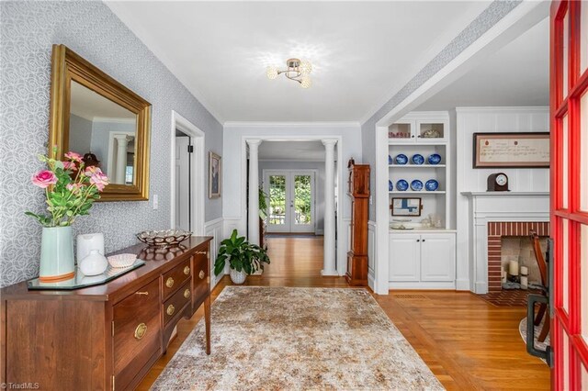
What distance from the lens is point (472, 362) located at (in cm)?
232

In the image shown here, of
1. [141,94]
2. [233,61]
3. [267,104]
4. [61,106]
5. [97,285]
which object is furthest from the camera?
[267,104]

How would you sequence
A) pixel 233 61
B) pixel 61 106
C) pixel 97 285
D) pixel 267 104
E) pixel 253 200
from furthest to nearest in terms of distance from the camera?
pixel 253 200 → pixel 267 104 → pixel 233 61 → pixel 61 106 → pixel 97 285

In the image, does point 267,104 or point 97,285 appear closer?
point 97,285

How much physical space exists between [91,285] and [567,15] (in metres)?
1.78

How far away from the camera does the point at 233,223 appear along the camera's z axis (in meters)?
4.80

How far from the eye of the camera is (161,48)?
2.36 meters

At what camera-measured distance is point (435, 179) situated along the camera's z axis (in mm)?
4453

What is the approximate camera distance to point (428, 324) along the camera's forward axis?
298 cm

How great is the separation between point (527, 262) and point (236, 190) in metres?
4.40

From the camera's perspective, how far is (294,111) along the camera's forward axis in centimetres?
412

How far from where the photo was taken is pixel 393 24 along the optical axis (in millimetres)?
2059

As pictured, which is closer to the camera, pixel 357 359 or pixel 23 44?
pixel 23 44

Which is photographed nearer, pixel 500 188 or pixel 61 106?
pixel 61 106

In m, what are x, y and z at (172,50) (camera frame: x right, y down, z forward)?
(-0.99, -1.18, 2.39)

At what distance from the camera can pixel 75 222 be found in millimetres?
1510

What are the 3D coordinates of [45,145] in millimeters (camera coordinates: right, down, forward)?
(-1099, -221, 1309)

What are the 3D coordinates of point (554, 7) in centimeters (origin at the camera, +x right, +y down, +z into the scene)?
(84, -60, 95)

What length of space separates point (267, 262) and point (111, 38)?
3274mm

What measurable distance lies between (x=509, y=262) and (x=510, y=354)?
7.11ft

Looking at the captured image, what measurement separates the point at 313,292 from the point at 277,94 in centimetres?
252

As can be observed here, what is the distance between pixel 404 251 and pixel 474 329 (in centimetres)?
132

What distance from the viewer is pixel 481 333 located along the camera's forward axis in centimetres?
279
